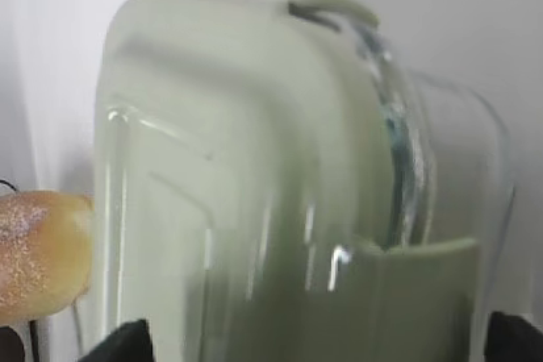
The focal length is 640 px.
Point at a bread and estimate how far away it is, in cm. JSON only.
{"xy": [24, 244], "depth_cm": 29.9}
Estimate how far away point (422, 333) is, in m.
0.10
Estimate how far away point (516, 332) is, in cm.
10.9
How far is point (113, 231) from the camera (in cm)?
15.4
